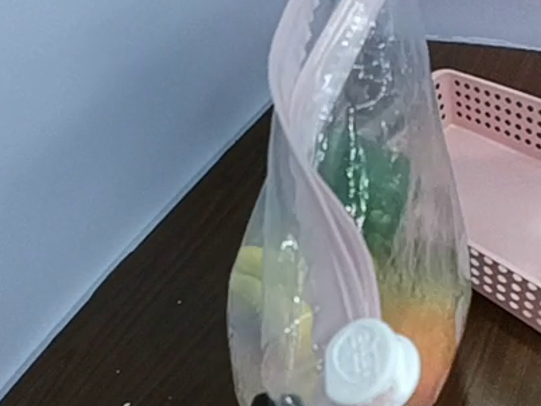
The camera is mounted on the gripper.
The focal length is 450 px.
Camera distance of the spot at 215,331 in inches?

19 inches

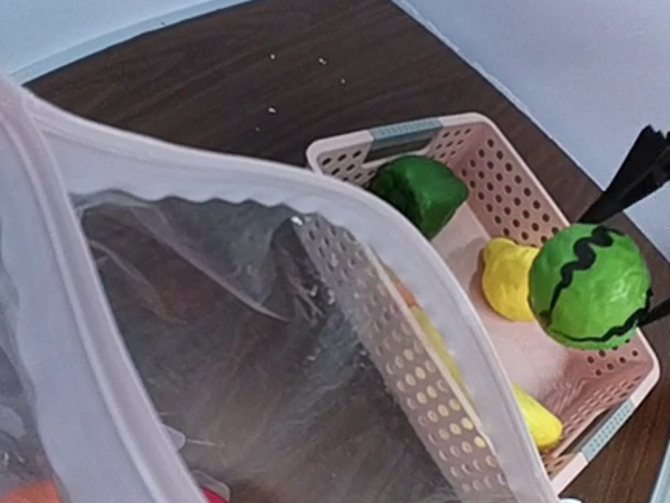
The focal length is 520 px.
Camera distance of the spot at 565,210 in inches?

23 inches

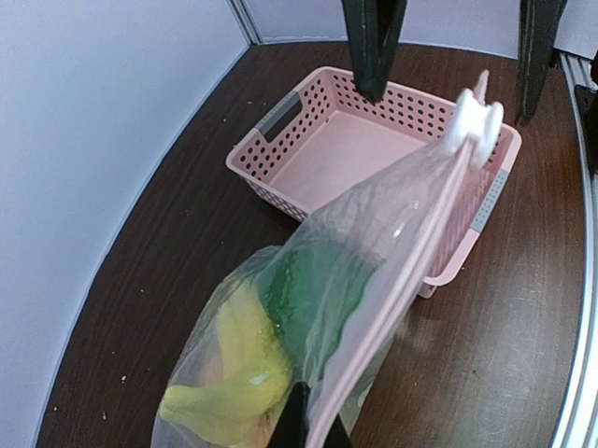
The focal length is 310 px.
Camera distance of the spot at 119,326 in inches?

16 inches

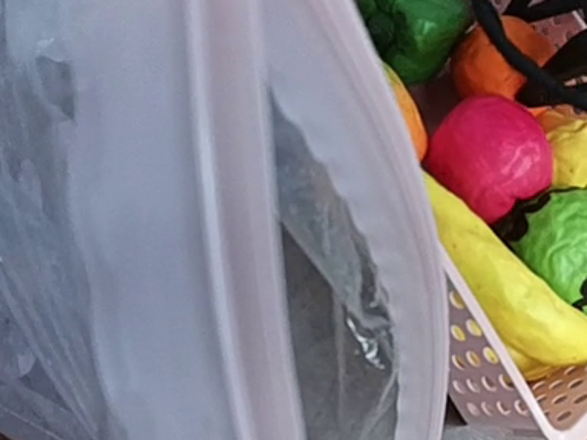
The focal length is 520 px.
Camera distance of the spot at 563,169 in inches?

11 inches

